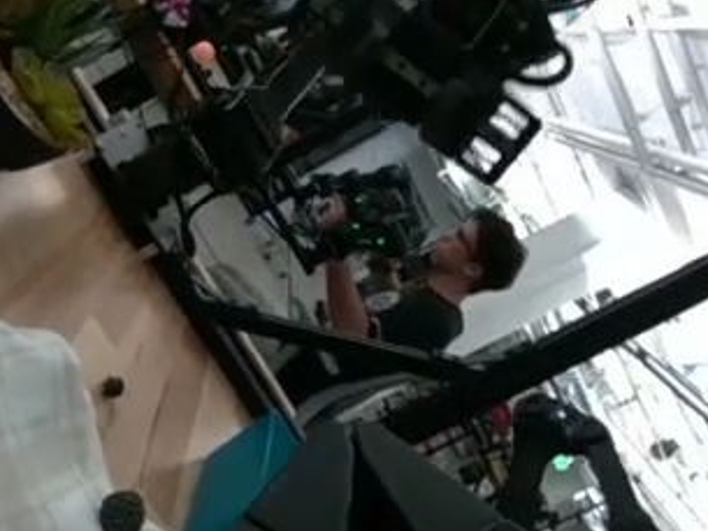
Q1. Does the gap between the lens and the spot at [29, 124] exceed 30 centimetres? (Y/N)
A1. Y

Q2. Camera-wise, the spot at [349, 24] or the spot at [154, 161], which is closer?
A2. the spot at [349, 24]

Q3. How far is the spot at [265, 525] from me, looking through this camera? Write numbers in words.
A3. seven centimetres

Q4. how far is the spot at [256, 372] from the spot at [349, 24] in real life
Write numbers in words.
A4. forty-three centimetres

